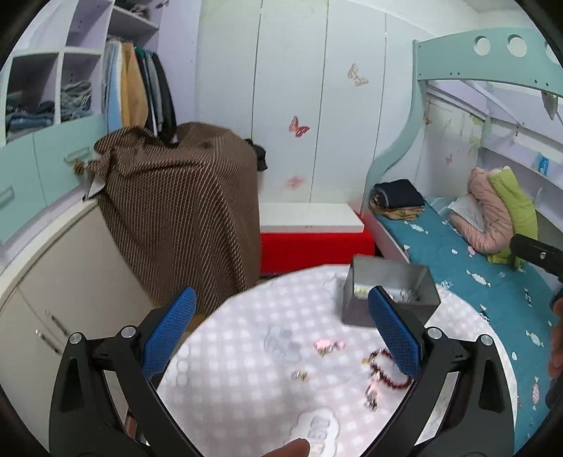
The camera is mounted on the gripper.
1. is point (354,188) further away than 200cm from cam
No
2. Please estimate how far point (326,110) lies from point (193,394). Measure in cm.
136.9cm
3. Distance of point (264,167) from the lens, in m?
1.178m
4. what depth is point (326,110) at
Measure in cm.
114.6cm
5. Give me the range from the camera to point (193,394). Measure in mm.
188mm
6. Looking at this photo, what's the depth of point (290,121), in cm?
117.8cm
